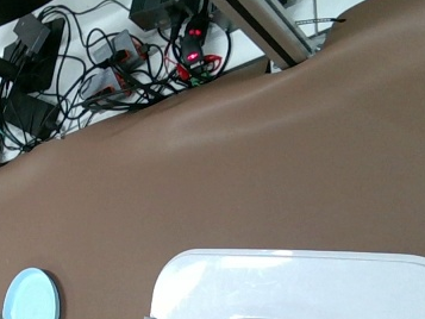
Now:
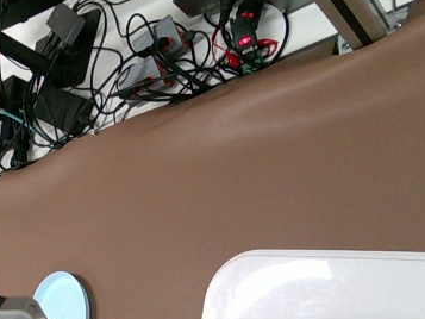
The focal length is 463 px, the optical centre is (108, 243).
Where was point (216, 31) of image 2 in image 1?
[168, 45]
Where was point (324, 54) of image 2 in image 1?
[259, 71]
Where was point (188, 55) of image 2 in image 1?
[144, 66]
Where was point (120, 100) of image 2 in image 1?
[83, 108]
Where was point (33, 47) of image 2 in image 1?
[1, 53]
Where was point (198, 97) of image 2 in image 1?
[153, 106]
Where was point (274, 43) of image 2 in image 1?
[218, 58]
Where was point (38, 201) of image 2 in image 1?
[10, 202]
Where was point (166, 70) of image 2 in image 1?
[124, 81]
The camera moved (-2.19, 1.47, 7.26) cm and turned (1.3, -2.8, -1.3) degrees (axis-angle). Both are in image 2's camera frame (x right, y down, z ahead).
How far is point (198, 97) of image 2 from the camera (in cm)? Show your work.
Same point in image 1: (153, 106)
Lens distortion: small
Without the rotation = (153, 106) rotated by (-1.3, 2.8, 1.3) degrees = (179, 118)
Disparity in y = 118 - 97 = 21 px
Pixels from centre = 118 - 243 = -125 px
Depth = (focal length * move down - pixels from centre * move ahead) / disparity = (463 * 1.47 - (-125) * 7.26) / 21 = (680.61 - (-907.5)) / 21 = 1588.11 / 21 = 75.6 cm
